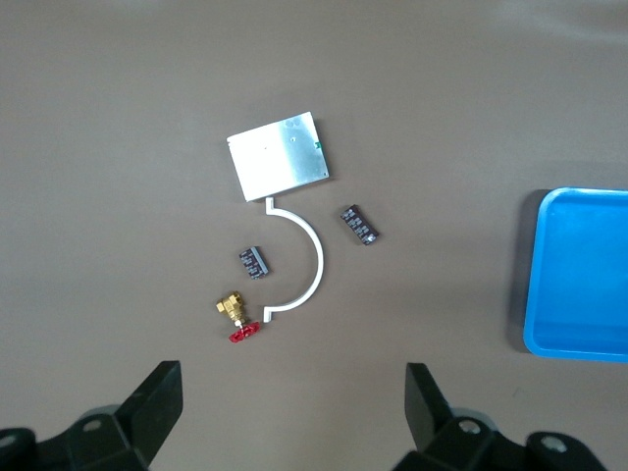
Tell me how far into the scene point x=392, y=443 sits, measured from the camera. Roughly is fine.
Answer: I'd say 64 cm.
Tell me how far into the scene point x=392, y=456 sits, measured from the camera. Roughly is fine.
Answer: I'd say 65 cm.
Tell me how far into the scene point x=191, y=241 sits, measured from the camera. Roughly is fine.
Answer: I'd say 62 cm.
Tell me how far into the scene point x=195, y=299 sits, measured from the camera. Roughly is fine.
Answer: I'd say 63 cm.
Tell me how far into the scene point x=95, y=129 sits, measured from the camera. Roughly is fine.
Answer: I'd say 60 cm.
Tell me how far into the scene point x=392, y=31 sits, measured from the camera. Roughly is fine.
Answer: I'd say 57 cm.
